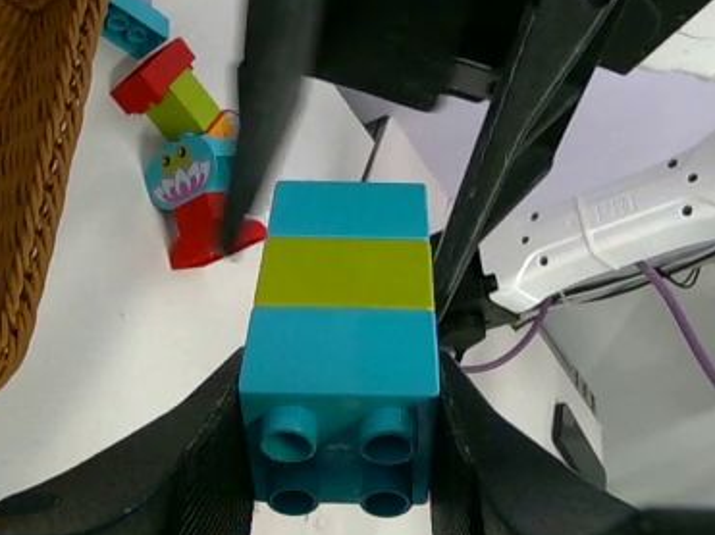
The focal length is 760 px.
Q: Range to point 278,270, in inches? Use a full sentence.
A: Relative to the camera, point 278,270 sits at a depth of 5.4 in.
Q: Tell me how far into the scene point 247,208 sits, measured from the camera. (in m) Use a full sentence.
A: The z-distance from the camera to point 247,208 is 0.162 m.
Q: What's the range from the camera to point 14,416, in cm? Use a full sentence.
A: In camera coordinates, point 14,416 has a depth of 38.1 cm.
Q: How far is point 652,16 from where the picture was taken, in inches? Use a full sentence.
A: The range from the camera to point 652,16 is 11.3 in.
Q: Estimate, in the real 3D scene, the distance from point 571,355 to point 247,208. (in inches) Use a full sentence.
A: The 3D distance between point 571,355 and point 247,208 comes to 41.4 in.
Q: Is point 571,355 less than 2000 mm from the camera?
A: Yes
